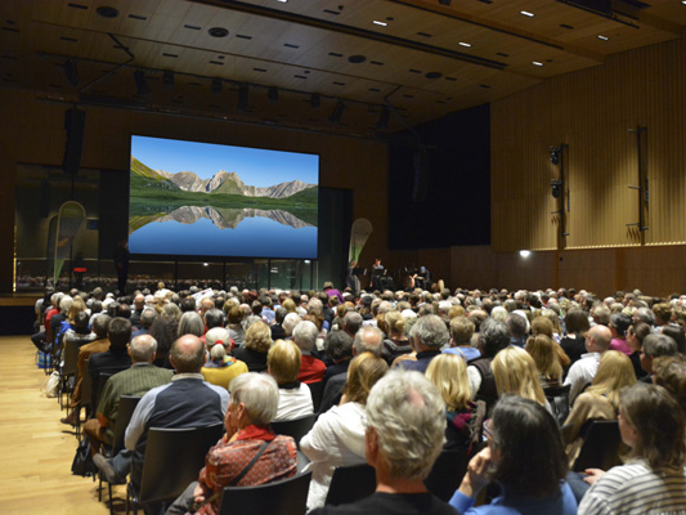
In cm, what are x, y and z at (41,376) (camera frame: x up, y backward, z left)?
(-180, -847, 456)

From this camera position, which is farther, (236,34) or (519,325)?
(236,34)

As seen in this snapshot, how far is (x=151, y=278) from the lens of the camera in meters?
17.8

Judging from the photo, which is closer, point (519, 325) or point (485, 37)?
point (519, 325)

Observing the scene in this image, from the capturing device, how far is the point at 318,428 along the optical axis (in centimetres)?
258

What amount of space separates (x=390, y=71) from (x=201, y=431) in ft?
44.9

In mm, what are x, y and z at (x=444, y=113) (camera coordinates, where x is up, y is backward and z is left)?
(4953, -19556, -3505)

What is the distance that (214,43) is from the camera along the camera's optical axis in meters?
13.3

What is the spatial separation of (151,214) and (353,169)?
26.3 ft

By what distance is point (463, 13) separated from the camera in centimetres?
1179

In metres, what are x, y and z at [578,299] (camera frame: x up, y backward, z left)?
(-0.74, -10.08, -4.17)

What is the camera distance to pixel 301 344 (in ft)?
14.9

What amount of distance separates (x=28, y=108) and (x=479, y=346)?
16.7 m

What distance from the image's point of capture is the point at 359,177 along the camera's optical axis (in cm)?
2158

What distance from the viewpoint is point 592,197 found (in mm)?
14762

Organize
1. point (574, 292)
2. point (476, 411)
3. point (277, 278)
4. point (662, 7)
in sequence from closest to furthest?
point (476, 411) → point (662, 7) → point (574, 292) → point (277, 278)

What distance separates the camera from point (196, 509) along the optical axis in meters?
2.42

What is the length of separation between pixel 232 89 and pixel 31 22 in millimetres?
6041

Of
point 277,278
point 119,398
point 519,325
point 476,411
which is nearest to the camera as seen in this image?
point 476,411

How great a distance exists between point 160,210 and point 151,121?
10.6 ft

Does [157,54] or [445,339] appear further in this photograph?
[157,54]

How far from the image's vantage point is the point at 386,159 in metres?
22.1

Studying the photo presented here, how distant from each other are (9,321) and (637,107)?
52.5 feet
